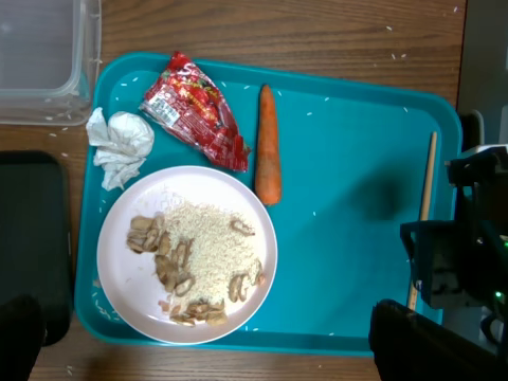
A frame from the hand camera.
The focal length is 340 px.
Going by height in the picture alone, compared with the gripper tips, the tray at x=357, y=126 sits higher.
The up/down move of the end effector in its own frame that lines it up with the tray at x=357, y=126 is 3.3cm down.
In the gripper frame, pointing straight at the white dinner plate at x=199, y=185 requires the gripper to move down.
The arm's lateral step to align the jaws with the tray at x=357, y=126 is 17.0cm right.
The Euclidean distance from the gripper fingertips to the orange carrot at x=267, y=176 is 27.3cm.
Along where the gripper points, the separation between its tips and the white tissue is 24.9cm.
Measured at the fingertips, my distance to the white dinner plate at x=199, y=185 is 27.2cm.
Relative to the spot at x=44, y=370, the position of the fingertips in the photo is higher.
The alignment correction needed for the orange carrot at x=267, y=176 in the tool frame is 6.1cm right and 7.0cm down.
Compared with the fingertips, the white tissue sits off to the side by 8.4cm left.
